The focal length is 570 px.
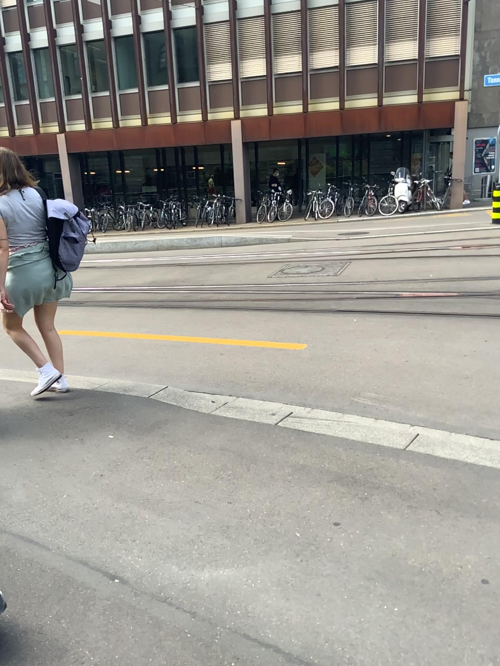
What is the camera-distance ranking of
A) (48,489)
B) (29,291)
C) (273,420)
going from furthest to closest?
1. (29,291)
2. (273,420)
3. (48,489)

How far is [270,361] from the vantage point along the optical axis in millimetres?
4658

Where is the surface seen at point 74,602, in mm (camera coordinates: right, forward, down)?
(-615, 2003, 946)

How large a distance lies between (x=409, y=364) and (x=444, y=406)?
2.61ft

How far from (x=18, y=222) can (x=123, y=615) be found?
2627 mm

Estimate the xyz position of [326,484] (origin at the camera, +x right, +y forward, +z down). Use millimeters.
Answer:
(360, 2673, 713)

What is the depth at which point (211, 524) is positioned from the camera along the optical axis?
7.92 feet

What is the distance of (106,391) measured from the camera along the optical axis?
13.4 ft

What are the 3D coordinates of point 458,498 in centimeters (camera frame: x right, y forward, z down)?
(91, 250, 73)

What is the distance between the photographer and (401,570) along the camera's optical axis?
2065mm

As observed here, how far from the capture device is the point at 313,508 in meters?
2.48

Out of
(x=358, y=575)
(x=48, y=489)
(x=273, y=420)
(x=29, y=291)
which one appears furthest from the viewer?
(x=29, y=291)

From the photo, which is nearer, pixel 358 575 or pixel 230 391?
pixel 358 575

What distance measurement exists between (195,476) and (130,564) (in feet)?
2.23

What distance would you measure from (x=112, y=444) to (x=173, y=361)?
68.5 inches

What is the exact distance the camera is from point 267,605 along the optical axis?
6.36ft

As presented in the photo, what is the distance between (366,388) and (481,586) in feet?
6.74

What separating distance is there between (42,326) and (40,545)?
6.96 ft

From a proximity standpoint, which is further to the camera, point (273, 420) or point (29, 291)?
point (29, 291)

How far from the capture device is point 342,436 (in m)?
3.19

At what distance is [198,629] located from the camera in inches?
72.7

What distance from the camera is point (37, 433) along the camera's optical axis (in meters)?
3.41
